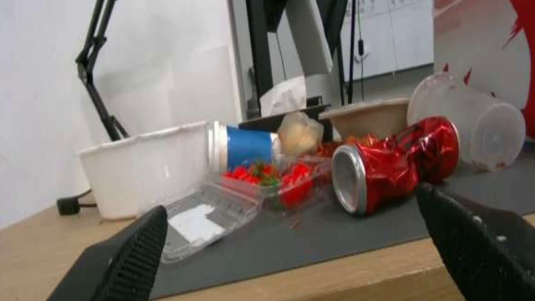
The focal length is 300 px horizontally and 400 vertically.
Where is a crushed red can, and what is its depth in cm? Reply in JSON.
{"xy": [381, 173], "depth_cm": 28.3}
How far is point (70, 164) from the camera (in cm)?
83.9
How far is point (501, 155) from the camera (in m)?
0.33
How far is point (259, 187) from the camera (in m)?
0.33
